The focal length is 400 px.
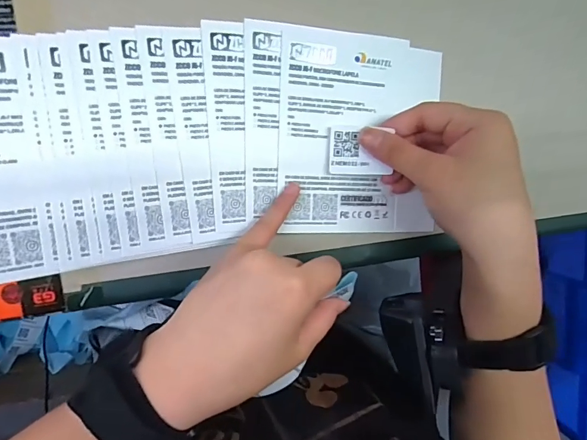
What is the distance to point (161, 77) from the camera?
221 millimetres

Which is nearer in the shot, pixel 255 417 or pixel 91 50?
pixel 91 50

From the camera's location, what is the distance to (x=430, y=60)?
269 millimetres

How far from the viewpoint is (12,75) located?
20.1cm

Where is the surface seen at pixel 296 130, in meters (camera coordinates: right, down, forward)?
(0.002, -0.054, 0.245)

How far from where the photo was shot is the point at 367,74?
10.01 inches

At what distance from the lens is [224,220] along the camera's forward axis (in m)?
0.237

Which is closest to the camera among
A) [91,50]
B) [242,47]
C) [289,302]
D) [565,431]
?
[289,302]

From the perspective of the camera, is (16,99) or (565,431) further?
(565,431)

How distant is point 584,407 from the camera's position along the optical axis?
1.583 feet

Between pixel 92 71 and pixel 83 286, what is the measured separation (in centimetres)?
12.8

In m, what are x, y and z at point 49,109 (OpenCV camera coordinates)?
(-0.125, -0.057, 0.206)

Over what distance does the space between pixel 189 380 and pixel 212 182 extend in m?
0.108

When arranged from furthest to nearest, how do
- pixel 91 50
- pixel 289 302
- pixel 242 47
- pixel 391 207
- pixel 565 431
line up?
pixel 565 431 → pixel 391 207 → pixel 242 47 → pixel 91 50 → pixel 289 302

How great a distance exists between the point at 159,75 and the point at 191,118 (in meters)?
0.028

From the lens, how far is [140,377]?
0.607ft

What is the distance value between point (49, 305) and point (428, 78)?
0.284 metres

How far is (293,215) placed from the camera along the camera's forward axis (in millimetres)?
249

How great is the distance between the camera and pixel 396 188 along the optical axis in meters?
0.255

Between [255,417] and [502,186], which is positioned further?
[255,417]

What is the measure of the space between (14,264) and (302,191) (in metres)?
0.158

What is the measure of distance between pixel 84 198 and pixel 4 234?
4.1cm

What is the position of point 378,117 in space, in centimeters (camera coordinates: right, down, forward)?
(5.4, -6.6, 25.8)
